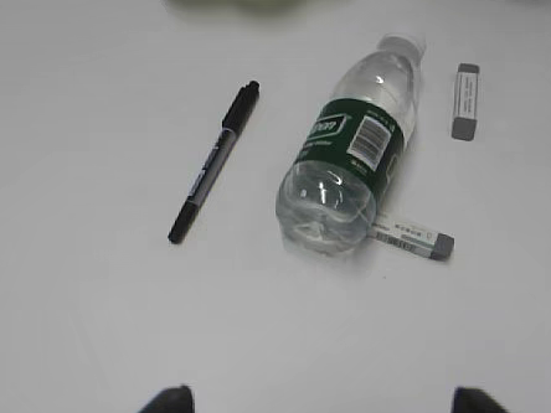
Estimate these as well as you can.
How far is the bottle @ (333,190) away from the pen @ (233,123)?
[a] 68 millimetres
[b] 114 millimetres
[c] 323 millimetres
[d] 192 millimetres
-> [b]
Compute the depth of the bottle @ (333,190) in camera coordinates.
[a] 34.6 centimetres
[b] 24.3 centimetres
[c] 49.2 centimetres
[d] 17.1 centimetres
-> [a]
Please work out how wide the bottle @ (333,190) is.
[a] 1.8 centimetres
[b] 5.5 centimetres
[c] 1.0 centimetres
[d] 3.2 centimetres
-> [b]
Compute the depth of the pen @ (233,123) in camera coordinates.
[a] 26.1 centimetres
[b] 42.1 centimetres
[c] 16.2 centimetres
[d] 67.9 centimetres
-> [b]
